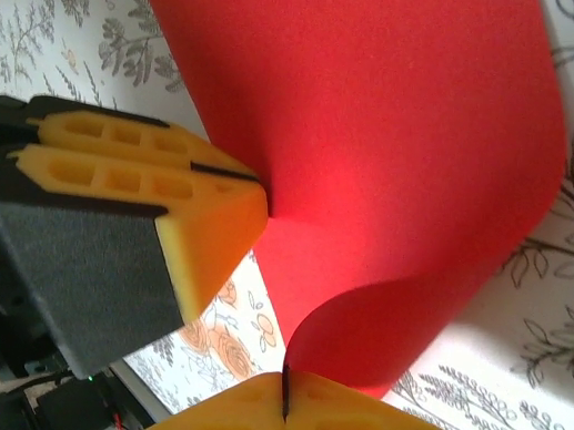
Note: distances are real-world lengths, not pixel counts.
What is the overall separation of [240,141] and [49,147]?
51 mm

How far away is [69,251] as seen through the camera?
0.09m

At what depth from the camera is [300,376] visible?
8.5 centimetres

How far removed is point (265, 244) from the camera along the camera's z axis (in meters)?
0.14

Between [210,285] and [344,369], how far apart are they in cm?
4.3

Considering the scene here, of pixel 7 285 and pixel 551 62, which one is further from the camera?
pixel 7 285

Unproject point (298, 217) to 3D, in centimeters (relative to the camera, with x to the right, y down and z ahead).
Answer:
(0.3, 0.1, 12.0)

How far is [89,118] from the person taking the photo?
0.406 ft

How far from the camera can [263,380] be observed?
0.273 feet

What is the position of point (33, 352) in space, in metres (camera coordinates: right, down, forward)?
(-0.071, 0.039, 0.118)

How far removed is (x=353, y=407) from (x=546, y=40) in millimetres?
65

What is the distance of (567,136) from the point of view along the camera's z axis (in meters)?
0.07

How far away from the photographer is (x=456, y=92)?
78mm

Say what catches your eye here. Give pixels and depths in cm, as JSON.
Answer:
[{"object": "sheet", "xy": [388, 130], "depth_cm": 9.1}]

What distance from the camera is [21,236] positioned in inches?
3.46

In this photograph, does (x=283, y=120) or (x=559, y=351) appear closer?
(x=559, y=351)

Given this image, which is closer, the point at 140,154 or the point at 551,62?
the point at 551,62

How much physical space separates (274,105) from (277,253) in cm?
4.5
